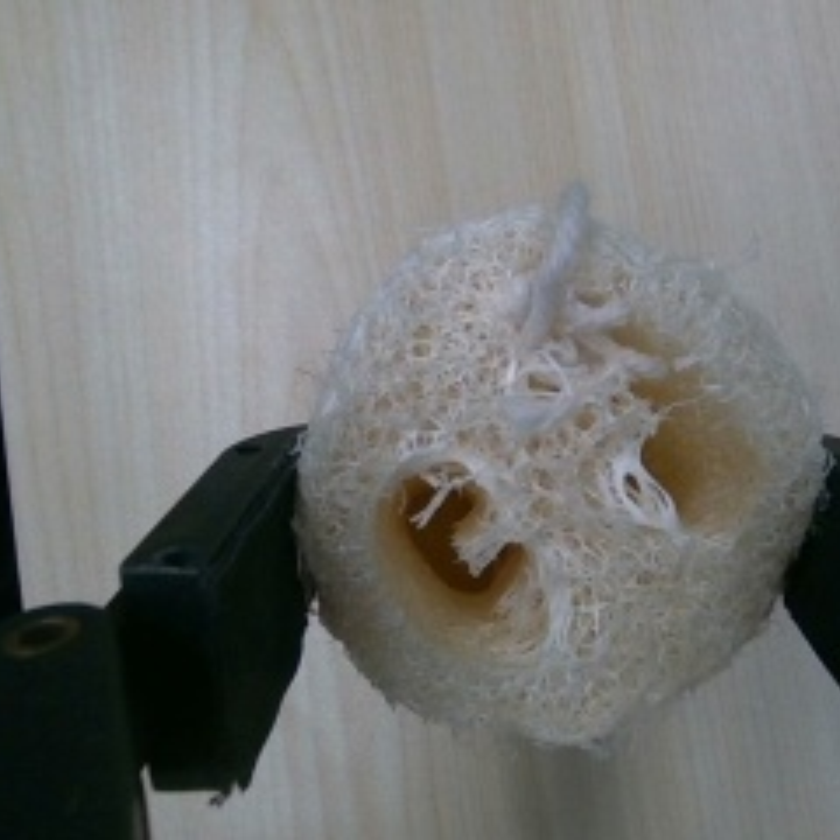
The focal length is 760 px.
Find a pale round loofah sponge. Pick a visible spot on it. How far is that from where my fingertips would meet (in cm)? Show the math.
Where the fingertips would meet: at (535, 464), depth ≈ 11.2 cm
Pale round loofah sponge: at (565, 456), depth ≈ 7.2 cm
Ahead = object depth − fingertip depth = 7.2 − 11.2 = -4.0 cm
Right of the fingertips ≈ 0.0 cm
Down from the fingertips ≈ -0.3 cm
Straight-line distance = √(ahead² + right² + down²) = √((-4.0)² + 0.0² + (-0.3)²) = 4.0 cm
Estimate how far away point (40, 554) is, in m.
0.169
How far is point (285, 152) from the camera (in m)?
0.173
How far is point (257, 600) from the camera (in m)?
0.074
